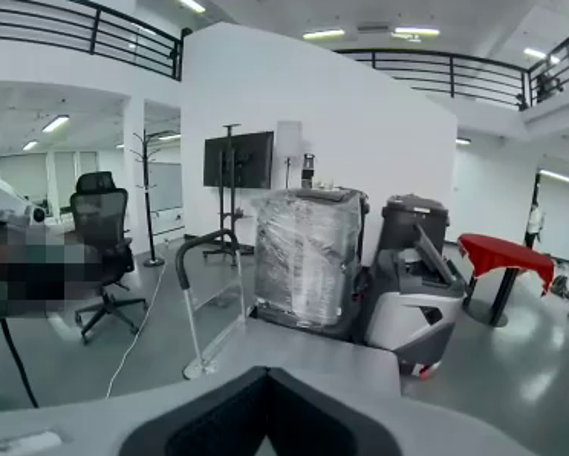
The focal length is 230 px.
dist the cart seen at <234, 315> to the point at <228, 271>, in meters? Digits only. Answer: 1.40
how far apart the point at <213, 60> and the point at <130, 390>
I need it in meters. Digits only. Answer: 4.23
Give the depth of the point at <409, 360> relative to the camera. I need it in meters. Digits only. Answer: 1.23
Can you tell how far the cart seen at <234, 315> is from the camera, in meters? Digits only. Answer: 1.48
